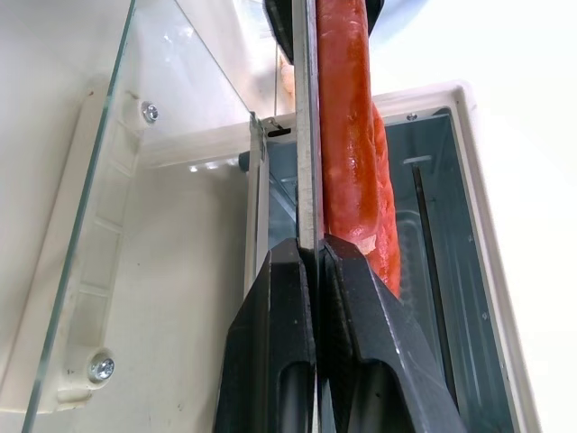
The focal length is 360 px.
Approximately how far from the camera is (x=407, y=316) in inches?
2.57

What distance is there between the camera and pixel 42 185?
0.17 metres

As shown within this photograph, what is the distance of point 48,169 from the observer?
0.17 metres

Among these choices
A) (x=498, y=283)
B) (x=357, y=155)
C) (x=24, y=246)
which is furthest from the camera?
(x=498, y=283)

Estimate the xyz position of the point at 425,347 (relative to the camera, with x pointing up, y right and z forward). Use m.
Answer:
(-0.023, 0.025, 0.062)

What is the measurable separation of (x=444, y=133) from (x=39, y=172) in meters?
0.27

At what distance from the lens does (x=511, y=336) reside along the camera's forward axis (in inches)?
8.03

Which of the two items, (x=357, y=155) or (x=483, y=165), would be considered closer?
(x=357, y=155)

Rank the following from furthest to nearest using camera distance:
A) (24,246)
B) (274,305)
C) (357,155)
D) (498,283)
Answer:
(498,283)
(24,246)
(357,155)
(274,305)

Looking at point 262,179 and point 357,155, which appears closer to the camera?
point 357,155

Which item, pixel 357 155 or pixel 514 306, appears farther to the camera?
pixel 514 306

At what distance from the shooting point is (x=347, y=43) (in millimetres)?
109

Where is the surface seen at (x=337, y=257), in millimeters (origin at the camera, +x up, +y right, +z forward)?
(-9, 12, 76)

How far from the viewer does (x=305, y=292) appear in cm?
6.8

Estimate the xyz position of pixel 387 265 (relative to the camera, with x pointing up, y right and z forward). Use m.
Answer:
(-0.016, 0.034, 0.118)

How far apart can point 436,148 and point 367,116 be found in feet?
0.71

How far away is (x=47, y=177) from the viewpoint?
170 mm

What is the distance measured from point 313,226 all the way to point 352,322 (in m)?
0.03

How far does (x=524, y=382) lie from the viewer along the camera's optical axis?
0.638 ft

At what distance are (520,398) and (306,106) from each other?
206 mm

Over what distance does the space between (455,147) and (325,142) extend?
189 mm

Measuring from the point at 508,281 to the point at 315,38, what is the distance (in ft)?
0.62

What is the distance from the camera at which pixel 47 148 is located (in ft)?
0.56
